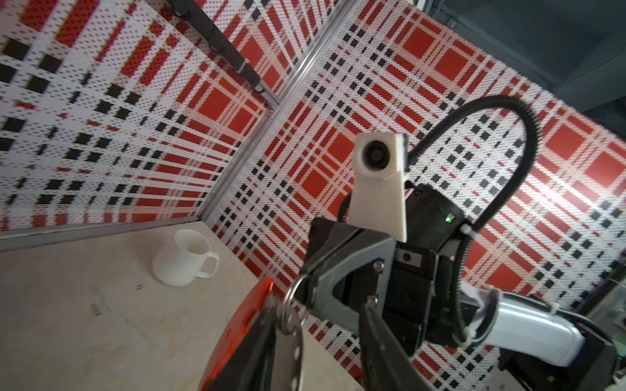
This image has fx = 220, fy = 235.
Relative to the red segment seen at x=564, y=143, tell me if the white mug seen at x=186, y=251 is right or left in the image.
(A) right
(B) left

(B)

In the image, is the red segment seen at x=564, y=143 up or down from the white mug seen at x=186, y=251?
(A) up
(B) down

(A)

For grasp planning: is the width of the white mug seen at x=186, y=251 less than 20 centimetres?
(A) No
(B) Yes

(B)

